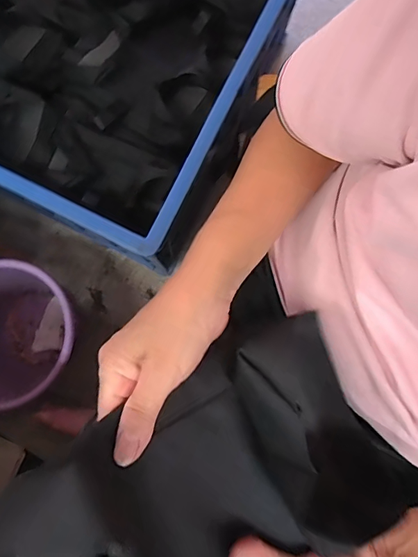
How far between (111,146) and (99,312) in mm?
513

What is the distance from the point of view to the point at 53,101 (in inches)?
27.32

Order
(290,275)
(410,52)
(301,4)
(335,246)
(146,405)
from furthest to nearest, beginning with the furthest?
(301,4)
(290,275)
(335,246)
(146,405)
(410,52)

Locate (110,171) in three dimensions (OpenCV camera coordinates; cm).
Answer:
(-17.5, -19.2, 71.3)

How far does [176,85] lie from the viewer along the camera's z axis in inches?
27.95

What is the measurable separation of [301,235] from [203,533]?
0.24 m

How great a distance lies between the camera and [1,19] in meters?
0.66

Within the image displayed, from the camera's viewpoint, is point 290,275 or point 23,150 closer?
point 290,275

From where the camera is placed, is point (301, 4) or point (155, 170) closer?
point (155, 170)

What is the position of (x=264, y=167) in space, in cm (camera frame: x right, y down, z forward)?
(4.5, -9.2, 33.7)

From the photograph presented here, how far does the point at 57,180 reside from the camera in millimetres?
698

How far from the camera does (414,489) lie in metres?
0.40

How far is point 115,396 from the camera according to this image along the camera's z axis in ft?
0.99

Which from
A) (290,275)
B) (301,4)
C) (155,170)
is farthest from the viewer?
(301,4)

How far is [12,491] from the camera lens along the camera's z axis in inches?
9.52

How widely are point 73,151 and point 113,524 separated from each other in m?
0.60

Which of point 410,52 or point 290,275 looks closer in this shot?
point 410,52

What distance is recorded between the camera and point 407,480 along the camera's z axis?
0.40m

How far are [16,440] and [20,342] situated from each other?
0.26 metres

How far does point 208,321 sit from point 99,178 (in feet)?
1.65

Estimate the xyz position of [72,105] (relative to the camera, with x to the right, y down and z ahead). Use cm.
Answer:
(-24.8, -31.4, 70.8)

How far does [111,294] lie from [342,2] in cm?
108.4

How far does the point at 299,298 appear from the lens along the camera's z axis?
0.40m
